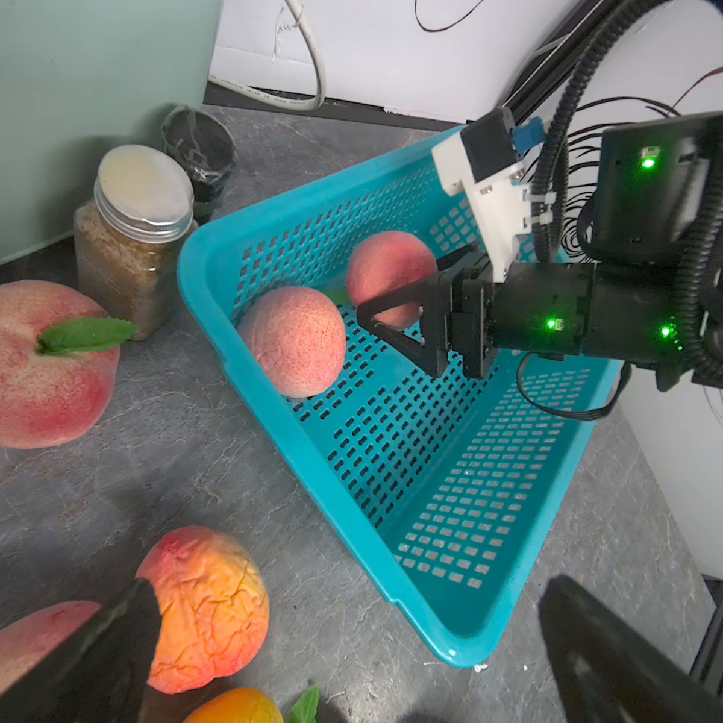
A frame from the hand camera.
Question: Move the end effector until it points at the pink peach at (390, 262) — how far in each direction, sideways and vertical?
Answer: 31 mm to the right and 18 mm up.

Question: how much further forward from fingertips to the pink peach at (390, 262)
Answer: 231 mm.

